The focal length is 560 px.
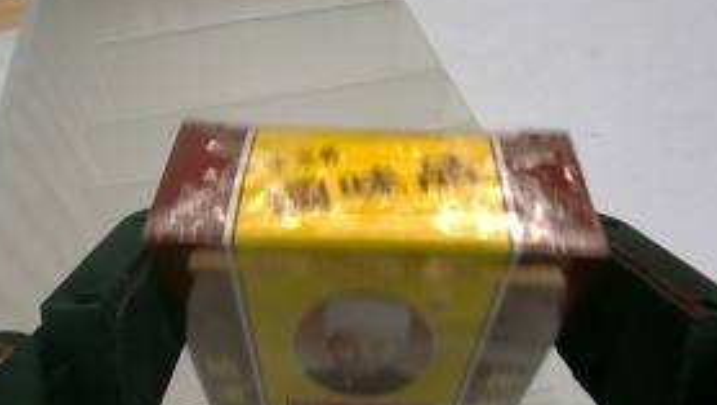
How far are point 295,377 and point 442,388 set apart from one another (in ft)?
0.08

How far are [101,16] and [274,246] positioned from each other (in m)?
0.19

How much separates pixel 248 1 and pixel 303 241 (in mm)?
201

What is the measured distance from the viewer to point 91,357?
0.06m

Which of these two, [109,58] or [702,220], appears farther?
[702,220]

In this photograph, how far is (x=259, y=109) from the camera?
0.25 metres

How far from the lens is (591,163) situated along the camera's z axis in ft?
0.85

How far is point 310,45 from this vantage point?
23.6 cm

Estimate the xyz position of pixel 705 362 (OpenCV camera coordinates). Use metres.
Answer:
(0.041, 0.019, 0.070)

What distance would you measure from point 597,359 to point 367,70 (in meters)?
0.19

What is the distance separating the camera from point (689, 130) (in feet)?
0.91

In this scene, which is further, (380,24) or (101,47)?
(380,24)

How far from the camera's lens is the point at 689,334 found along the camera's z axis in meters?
0.07

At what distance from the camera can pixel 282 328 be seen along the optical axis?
8.4 centimetres

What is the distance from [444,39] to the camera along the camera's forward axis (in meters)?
0.32

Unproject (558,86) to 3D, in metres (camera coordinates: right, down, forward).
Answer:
(0.102, -0.060, 0.297)

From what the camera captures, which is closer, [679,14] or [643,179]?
[643,179]

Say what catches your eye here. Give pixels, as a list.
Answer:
- clear plastic divided tray [192, 42]
